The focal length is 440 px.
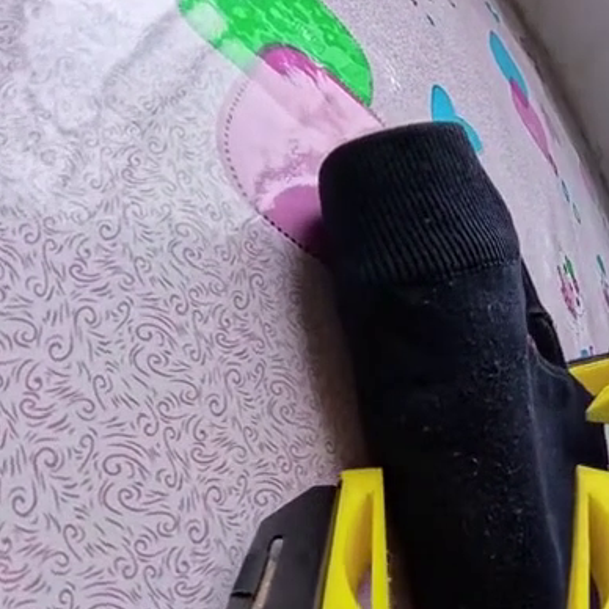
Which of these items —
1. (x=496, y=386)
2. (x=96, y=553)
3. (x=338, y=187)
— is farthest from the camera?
(x=338, y=187)

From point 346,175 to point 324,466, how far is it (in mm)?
106

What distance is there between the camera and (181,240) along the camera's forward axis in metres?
0.150

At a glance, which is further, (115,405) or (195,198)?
(195,198)

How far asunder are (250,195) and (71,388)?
0.314 ft

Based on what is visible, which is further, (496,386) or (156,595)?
(496,386)

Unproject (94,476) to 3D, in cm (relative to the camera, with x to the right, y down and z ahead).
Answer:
(-5.6, 3.8, 10.5)

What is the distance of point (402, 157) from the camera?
0.160 meters

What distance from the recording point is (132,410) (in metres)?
0.119

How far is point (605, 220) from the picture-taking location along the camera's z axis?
37.81 inches

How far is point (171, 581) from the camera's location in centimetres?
10.4

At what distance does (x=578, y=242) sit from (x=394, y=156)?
0.609 meters

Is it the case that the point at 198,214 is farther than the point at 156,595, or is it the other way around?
the point at 198,214

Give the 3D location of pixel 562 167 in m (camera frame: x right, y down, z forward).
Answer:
(0.420, -0.275, 0.702)

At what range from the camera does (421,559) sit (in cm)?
14.0

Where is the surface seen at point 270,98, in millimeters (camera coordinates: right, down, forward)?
(-20, -94, 204)

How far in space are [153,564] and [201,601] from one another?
18 mm

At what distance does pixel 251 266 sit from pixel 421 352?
6.7 centimetres

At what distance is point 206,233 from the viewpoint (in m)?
0.157

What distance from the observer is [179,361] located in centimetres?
13.4

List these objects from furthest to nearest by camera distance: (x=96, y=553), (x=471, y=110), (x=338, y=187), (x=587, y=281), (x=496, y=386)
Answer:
(x=587, y=281), (x=471, y=110), (x=338, y=187), (x=496, y=386), (x=96, y=553)

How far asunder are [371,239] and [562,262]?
0.464m

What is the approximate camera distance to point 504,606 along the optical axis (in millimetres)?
120
